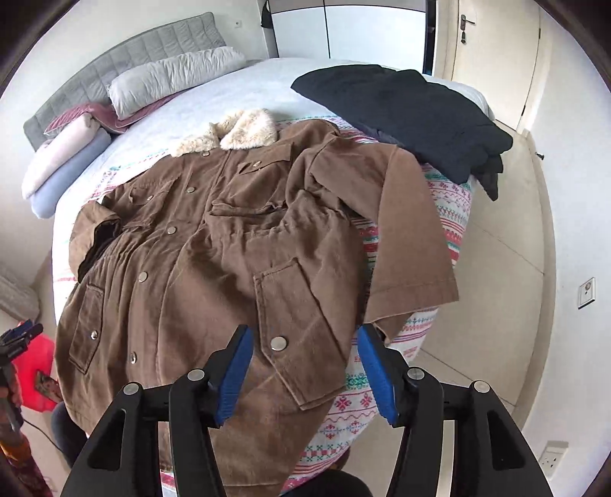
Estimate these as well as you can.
Measured from the camera, the closer of the spot at pixel x=244, y=119 and the spot at pixel x=168, y=364 is the spot at pixel x=168, y=364.
The depth at the spot at pixel x=303, y=205 is 30.2 centimetres.
From the look of it, the spot at pixel x=333, y=248 is 26.7 centimetres from the camera.
Measured from the camera, the spot at pixel x=162, y=335 is 22.2 centimetres away.
The camera sees the spot at pixel x=229, y=267 at a depth of 27.9 centimetres.
The camera's distance to the spot at pixel x=358, y=181 comes out to 31.6 centimetres.
The real-world distance between the spot at pixel x=244, y=119 and the spot at pixel x=358, y=181 is approximately 33.1 centimetres.
